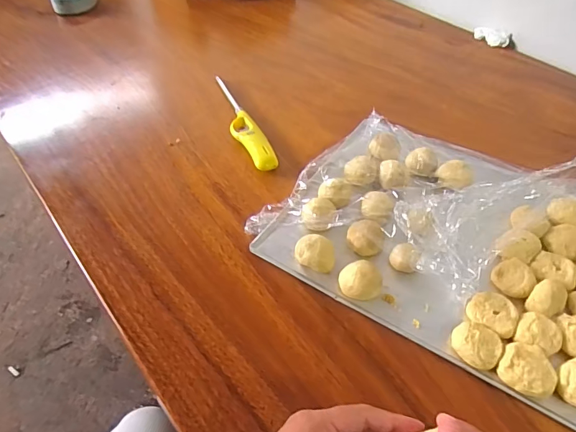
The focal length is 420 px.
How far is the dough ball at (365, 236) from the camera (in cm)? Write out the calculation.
Edges: (346, 237), (384, 237)
Actual size ≈ 4.5 cm
Size in the image = 384 - 346 = 38 px
Distance = focal length * actual size / size in the image = 420 * 4.5 / 38 = 49.7 cm
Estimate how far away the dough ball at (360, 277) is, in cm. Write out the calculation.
Edges: (338, 280), (382, 280)
Actual size ≈ 4.8 cm
Size in the image = 382 - 338 = 44 px
Distance = focal length * actual size / size in the image = 420 * 4.8 / 44 = 45.8 cm
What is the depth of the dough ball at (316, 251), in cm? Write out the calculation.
Edges: (294, 253), (334, 253)
Actual size ≈ 4.7 cm
Size in the image = 334 - 294 = 40 px
Distance = focal length * actual size / size in the image = 420 * 4.7 / 40 = 49.4 cm
